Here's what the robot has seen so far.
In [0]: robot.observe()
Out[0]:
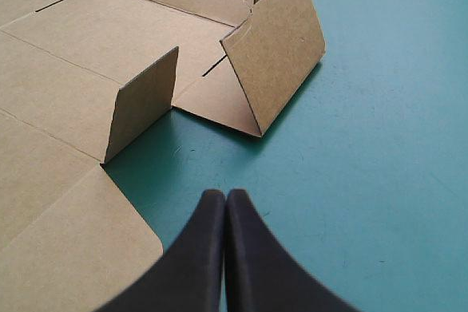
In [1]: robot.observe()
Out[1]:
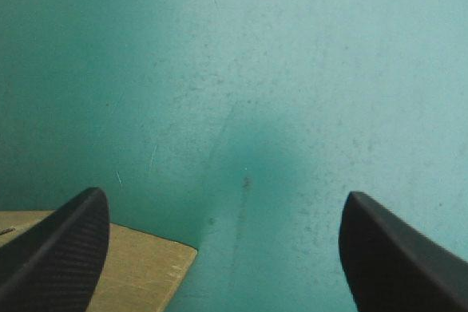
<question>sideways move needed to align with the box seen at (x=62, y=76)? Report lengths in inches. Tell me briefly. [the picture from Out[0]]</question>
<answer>Maybe 6.8 inches left.</answer>
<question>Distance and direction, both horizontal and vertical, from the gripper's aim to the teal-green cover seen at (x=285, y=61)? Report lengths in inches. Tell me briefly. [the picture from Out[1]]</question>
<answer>The move is 1.8 inches right and 0.3 inches up.</answer>
